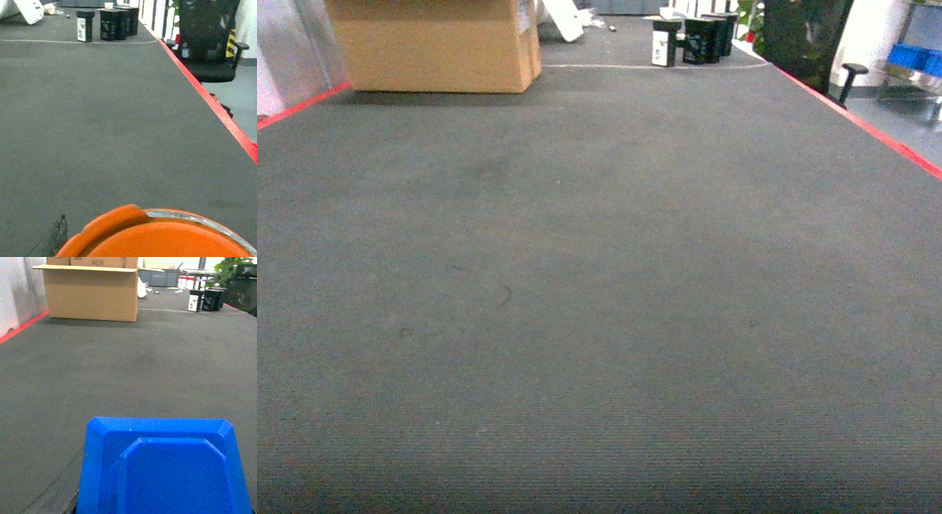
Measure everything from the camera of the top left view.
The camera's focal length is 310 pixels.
proximity winner the point at (216, 150) vs the point at (74, 60):
the point at (216, 150)
closer to camera (the point at (196, 167) vs the point at (25, 2)):
the point at (196, 167)
the point at (5, 151) distance to camera:
559 mm
the point at (91, 180) camera distance:
496 mm
the point at (227, 158) camera depth:
599 mm
